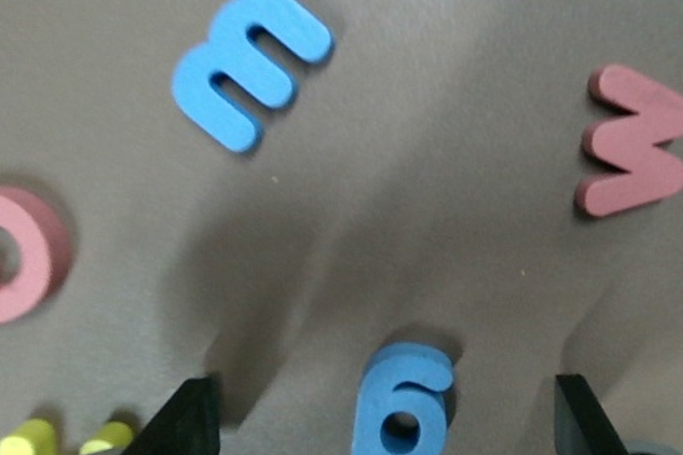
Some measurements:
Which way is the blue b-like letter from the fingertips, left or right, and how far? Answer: 0.6 centimeters to the right, more or less.
